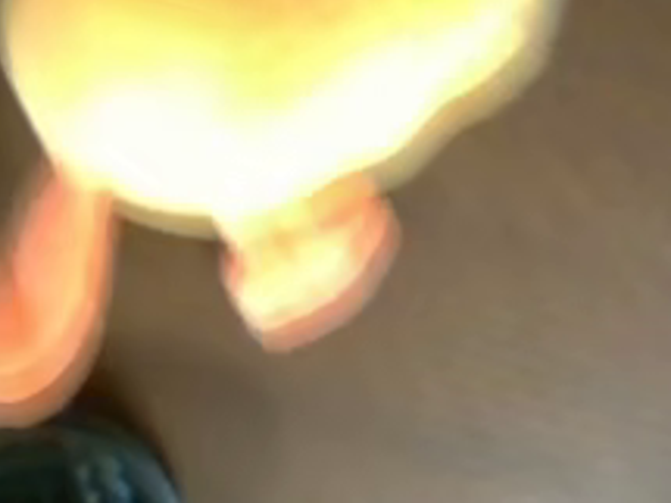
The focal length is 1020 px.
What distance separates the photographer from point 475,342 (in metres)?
0.212

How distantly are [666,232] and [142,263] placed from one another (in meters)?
0.106

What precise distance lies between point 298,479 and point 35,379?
0.064 m

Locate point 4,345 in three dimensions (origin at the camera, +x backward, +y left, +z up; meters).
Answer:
(-0.166, 0.056, -0.016)

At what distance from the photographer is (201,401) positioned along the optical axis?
20.6 cm

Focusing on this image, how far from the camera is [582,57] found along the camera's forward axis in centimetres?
20.5

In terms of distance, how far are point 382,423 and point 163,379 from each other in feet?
0.151

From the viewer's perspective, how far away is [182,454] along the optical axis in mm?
208

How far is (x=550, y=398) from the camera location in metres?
0.216

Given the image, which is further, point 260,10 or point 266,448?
point 266,448

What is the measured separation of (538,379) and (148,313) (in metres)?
0.081

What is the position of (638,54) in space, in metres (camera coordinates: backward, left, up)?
(-0.206, -0.058, 0.038)

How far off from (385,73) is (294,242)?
48mm

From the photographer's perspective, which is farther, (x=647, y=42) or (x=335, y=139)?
(x=647, y=42)

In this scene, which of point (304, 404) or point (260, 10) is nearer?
point (260, 10)

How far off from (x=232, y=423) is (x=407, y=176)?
61mm

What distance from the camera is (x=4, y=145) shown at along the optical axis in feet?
0.630

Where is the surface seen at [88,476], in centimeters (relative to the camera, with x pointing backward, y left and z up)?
(-18.2, 4.6, -4.1)

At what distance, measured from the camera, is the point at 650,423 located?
22.0 cm

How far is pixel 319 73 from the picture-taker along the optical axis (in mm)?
143

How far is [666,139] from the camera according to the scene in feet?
0.688
